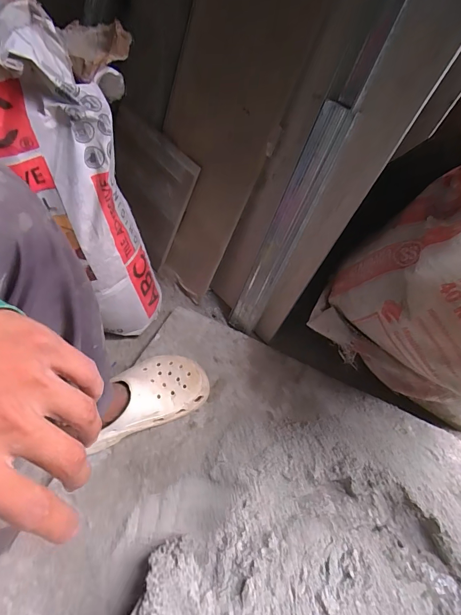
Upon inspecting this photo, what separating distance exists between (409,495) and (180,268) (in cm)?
55.7

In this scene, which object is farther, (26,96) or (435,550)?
(435,550)

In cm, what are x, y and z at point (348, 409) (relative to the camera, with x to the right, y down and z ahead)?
(20.0, 17.3, 63.2)

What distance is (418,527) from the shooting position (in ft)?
1.739

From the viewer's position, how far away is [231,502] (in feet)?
1.767

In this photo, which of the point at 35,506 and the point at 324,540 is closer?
the point at 35,506

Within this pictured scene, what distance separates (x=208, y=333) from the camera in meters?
0.717

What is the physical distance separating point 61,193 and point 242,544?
1.721ft

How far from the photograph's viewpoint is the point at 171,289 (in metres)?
0.784

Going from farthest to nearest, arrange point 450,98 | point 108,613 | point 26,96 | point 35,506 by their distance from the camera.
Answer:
point 108,613 > point 450,98 > point 26,96 > point 35,506

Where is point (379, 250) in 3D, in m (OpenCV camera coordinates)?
(0.213, -0.082, 0.531)

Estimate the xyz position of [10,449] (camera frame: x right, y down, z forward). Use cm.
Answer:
(-10.1, 6.5, 17.1)

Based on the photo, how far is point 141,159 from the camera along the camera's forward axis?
748 mm

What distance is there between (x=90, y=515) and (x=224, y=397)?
26.9cm

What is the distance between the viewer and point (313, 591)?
0.475m

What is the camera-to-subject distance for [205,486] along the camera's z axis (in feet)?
1.859

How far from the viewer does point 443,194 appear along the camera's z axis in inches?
20.22

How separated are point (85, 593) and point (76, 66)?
0.685 m

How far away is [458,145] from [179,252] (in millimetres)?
511

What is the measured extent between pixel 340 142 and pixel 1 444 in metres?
0.504

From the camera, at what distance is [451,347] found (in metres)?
0.460

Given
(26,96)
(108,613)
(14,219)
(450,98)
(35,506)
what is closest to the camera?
(35,506)

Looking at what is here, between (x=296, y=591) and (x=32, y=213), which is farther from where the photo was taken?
(x=296, y=591)
